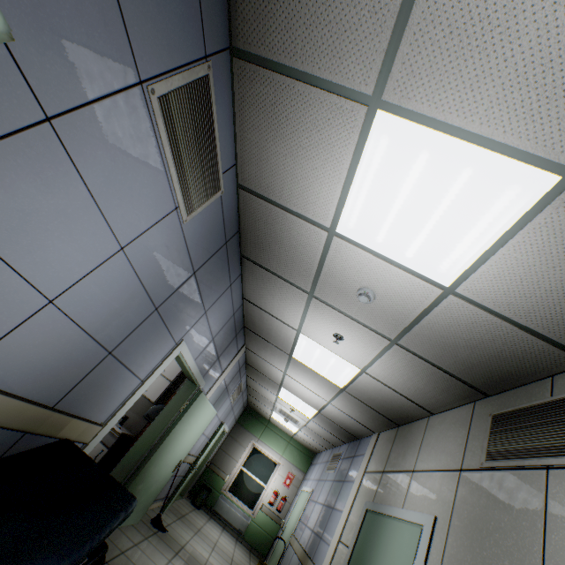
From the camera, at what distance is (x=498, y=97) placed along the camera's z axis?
1.27 m

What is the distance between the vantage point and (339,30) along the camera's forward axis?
1412 mm

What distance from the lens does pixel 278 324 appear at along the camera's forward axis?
4.22 m

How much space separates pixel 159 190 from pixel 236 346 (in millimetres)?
3950

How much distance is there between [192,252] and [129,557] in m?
4.18

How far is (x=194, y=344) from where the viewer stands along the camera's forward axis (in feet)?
11.9

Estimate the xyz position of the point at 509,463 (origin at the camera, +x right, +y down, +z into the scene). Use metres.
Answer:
(1.69, 1.34, 2.10)

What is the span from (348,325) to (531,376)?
1.59m

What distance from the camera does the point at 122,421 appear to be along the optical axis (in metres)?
4.60

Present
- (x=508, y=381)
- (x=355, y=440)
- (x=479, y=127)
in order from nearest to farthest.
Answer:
(x=479, y=127) → (x=508, y=381) → (x=355, y=440)

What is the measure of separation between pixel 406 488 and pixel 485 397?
1440mm

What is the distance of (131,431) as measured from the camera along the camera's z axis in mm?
4684

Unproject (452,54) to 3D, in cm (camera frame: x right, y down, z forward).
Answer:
(75, -101, 125)

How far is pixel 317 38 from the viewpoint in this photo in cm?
149

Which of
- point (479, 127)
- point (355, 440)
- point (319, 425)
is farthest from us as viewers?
point (319, 425)

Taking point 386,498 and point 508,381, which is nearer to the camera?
point 508,381

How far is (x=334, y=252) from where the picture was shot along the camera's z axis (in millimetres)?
2525

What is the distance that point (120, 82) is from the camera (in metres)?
1.34

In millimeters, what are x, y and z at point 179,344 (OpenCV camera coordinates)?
(-1162, 703, 3191)

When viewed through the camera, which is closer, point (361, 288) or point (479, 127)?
point (479, 127)

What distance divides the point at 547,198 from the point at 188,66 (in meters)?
2.05

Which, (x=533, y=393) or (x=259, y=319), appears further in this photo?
(x=259, y=319)

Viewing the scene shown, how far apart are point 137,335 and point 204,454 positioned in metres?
5.80
